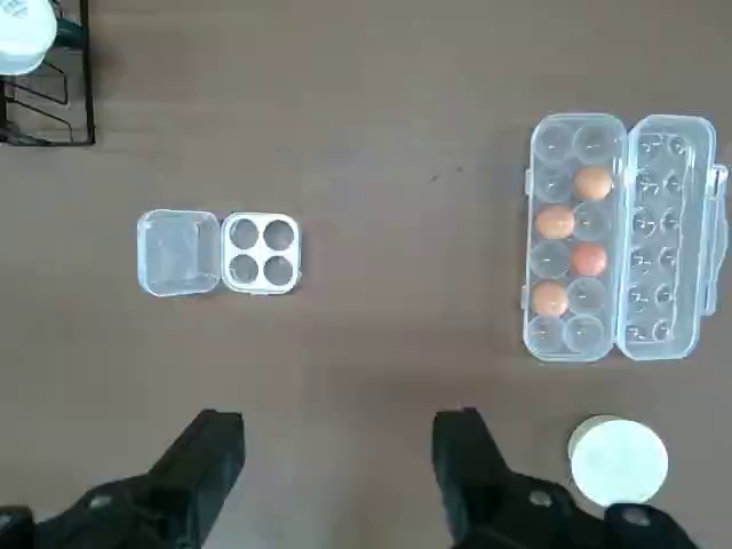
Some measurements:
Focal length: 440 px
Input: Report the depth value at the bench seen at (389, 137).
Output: The distance between the lens and the bench seen at (389, 137) is 58 centimetres.
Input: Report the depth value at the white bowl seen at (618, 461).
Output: The distance between the lens and the white bowl seen at (618, 461) is 57 centimetres.
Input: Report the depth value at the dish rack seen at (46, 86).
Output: The distance between the lens and the dish rack seen at (46, 86) is 61 centimetres.
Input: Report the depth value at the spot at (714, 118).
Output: The distance between the lens and the spot at (714, 118) is 55 centimetres.
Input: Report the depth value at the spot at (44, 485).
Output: The distance between the lens and the spot at (44, 485) is 67 centimetres.
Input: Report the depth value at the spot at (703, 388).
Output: The distance between the lens and the spot at (703, 388) is 58 centimetres.
